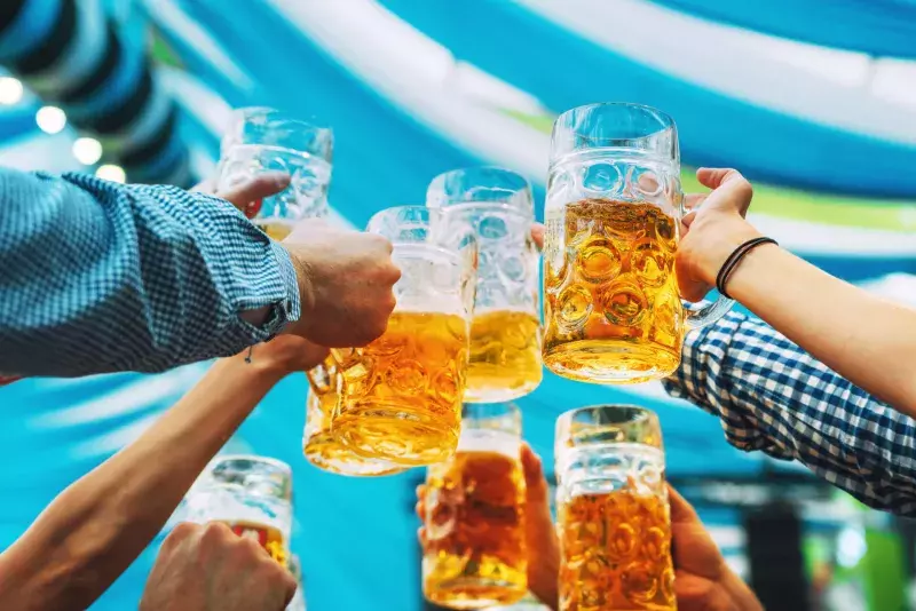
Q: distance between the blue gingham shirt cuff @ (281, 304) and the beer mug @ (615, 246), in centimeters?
approx. 24 centimeters
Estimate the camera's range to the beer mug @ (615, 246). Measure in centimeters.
approx. 110 centimeters
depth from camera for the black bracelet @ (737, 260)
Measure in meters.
approx. 1.12 meters
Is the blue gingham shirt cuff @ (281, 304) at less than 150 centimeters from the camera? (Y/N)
Y
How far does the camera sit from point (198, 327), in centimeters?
approx. 105 centimeters
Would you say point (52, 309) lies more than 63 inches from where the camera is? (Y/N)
N
